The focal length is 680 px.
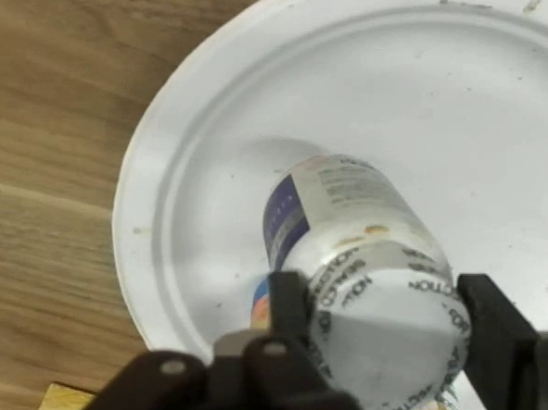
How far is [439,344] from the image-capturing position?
155mm

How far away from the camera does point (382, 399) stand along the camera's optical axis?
0.159 meters

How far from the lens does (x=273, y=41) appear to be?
21.6cm

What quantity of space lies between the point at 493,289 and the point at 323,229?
42 mm

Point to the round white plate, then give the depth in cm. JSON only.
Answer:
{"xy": [524, 164], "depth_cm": 25.4}

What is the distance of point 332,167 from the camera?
0.205 metres

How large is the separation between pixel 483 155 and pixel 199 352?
138mm

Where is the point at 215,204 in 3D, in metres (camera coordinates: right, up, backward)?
(-0.023, 0.000, -0.263)

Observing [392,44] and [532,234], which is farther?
[532,234]

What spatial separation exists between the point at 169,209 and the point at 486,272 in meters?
0.130

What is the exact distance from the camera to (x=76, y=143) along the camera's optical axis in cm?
25.7

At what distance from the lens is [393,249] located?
155 millimetres

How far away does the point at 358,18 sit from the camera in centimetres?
21.6

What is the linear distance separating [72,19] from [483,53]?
14.1 centimetres

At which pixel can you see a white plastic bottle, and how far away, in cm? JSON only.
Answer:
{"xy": [375, 285], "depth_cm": 14.8}

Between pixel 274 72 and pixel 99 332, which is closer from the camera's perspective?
pixel 274 72

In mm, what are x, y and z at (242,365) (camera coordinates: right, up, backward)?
(-6, -29, -124)

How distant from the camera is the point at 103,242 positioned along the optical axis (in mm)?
277
